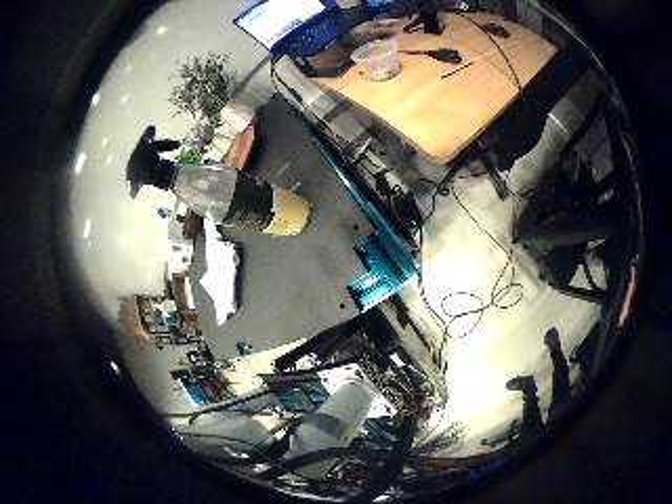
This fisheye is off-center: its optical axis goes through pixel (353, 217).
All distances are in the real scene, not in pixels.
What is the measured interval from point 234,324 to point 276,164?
1.660ft

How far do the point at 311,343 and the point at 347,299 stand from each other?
52.8 cm

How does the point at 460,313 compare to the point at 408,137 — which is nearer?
the point at 408,137

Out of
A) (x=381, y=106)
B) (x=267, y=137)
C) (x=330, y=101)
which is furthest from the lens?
(x=330, y=101)

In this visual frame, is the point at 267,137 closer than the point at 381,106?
No

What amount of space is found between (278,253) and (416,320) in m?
1.014

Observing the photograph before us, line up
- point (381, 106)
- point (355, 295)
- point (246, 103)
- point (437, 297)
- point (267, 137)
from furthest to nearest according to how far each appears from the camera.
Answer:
point (437, 297)
point (246, 103)
point (267, 137)
point (381, 106)
point (355, 295)

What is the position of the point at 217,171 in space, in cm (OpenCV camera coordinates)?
(-16.7, -5.1, 14.1)

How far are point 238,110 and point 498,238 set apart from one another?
59.66 inches

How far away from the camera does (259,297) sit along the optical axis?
30.8 cm

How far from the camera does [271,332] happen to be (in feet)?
0.899

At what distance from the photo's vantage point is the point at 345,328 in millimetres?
598

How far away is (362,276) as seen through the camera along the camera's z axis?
8.95 inches

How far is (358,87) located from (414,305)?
1.160 meters

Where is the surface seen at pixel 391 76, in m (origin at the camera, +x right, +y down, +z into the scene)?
(0.081, -0.337, 0.301)

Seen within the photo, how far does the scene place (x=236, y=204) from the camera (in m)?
0.158

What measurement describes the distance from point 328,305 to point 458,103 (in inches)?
17.50

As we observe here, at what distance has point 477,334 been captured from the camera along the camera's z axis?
2.317 feet

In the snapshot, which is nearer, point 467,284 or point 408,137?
point 408,137

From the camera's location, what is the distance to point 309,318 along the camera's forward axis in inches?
9.71

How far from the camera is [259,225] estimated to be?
20.2 cm

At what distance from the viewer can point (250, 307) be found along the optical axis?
31.5 cm

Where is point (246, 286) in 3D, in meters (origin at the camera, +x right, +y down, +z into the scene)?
(-0.295, 0.191, 0.334)
